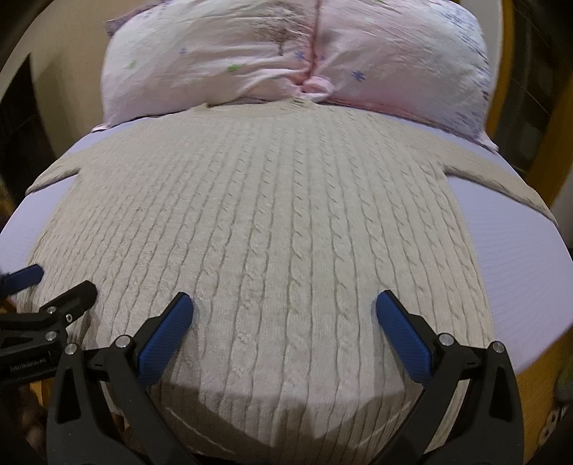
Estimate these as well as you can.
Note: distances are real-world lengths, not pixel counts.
[INFO] the point at (403, 236) ↔ the point at (405, 318) distance: 8.1 cm
[INFO] closer: the point at (318, 109) or the point at (403, 236): The point at (403, 236)
[INFO] measured depth of the point at (284, 289): 11.9 cm
[INFO] the point at (223, 333) minus the point at (405, 318) depth: 2.1 cm
[INFO] the point at (148, 132) camera distance: 29.0 cm
